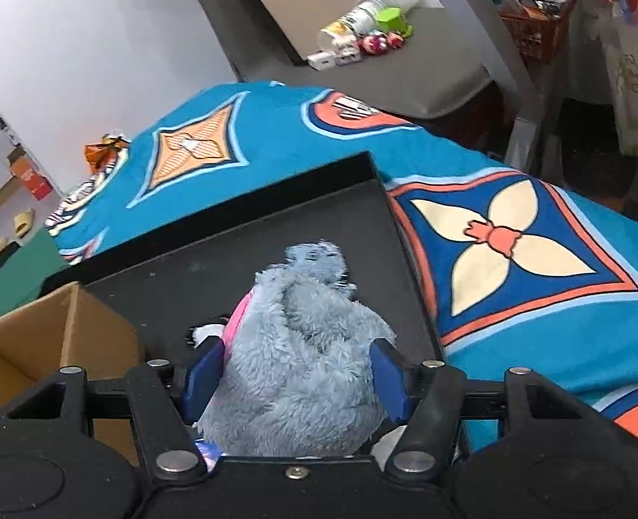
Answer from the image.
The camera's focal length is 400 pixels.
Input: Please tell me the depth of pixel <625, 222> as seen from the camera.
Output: About 25.1 cm.
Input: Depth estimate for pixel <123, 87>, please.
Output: About 133.3 cm.
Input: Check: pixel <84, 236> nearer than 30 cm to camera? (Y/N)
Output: N.
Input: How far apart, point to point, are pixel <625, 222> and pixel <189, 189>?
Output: About 46.9 cm.
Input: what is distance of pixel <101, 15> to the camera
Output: About 113.9 cm.
